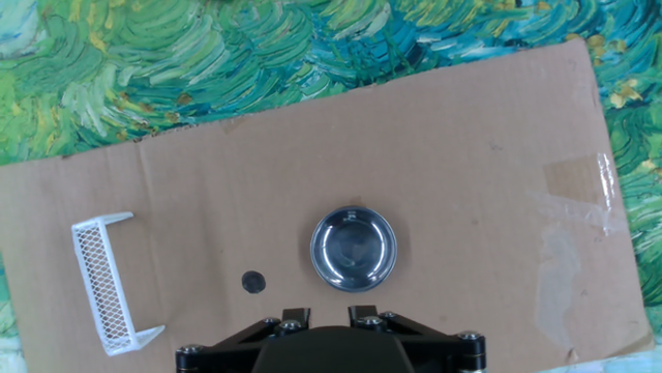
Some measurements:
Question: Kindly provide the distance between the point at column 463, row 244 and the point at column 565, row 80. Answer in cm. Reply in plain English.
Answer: Approximately 17.8 centimeters.

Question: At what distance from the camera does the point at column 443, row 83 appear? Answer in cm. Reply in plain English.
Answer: Around 44.1 centimeters.

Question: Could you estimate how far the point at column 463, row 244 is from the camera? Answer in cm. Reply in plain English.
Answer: It's roughly 43.7 centimeters from the lens.

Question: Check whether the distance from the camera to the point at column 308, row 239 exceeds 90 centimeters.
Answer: nope

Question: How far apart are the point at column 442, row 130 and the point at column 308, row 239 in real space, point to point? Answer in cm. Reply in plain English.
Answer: About 16.3 centimeters, straight-line.

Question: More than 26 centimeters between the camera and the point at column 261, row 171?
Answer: yep

